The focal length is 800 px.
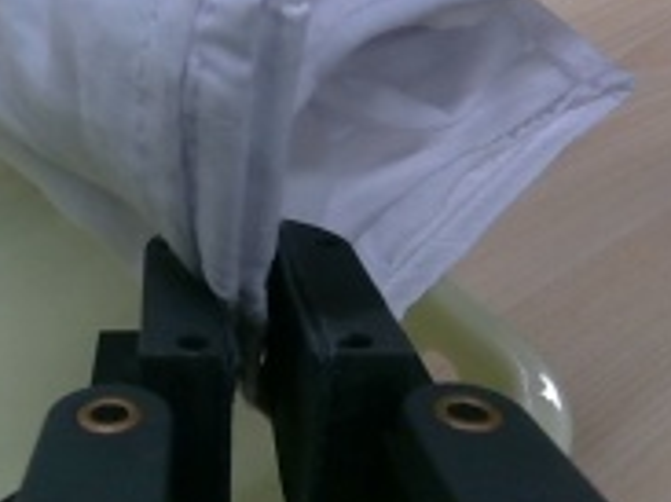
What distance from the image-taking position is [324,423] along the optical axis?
79mm

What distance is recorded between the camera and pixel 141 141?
8.4 cm

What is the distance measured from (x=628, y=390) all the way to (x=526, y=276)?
4.6 cm

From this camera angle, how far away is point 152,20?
7.9 cm

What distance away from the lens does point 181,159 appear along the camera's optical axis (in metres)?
0.08

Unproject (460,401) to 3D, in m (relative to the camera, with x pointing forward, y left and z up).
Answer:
(0.077, -0.011, -0.014)

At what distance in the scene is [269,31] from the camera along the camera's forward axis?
2.94 inches

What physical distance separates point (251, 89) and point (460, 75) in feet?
0.30

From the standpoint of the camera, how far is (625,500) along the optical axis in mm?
216

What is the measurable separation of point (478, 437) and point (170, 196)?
0.04 m

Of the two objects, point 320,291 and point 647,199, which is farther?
point 647,199

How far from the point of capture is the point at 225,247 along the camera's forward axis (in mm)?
89

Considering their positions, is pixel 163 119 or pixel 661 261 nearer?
pixel 163 119

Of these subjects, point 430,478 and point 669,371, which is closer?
point 430,478

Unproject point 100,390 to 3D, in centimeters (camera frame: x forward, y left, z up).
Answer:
(7.3, 2.2, -1.3)

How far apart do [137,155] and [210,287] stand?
0.059ft

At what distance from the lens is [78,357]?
0.23m

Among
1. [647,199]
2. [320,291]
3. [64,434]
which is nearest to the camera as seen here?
[64,434]

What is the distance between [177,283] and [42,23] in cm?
3.5

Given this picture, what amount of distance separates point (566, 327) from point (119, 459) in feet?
0.68

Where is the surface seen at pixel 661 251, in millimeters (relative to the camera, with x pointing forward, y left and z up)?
(282, -103, 0)

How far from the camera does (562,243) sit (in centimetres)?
27.9

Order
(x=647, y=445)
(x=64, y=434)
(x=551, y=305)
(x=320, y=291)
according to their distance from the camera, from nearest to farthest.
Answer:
(x=64, y=434) < (x=320, y=291) < (x=647, y=445) < (x=551, y=305)
